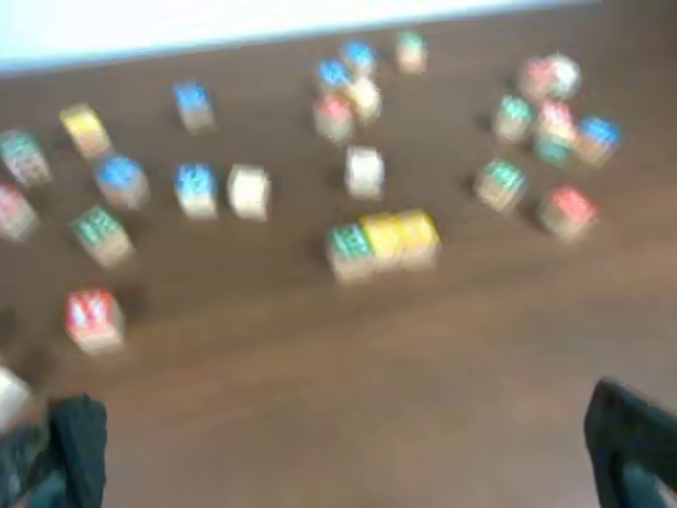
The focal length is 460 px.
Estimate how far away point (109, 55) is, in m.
0.60
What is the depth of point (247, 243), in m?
0.43
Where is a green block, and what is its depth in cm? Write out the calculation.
Location: (349, 239)
Opposite edges: (334, 244), (367, 239)
Apparent size = sqrt((367 - 334)**2 + (244 - 239)**2) = 33 px
Physical size ~ 3.0 cm
Distance = focal length * physical size / apparent size = 460 * 3.0 / 33 = 41.8 cm
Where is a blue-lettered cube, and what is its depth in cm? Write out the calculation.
Location: (195, 177)
Opposite edges: (196, 164), (196, 218)
Apparent size = 218 - 164 = 54 px
Physical size ~ 5.2 cm
Distance = focal length * physical size / apparent size = 460 * 5.2 / 54 = 44.3 cm
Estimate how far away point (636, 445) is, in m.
0.08
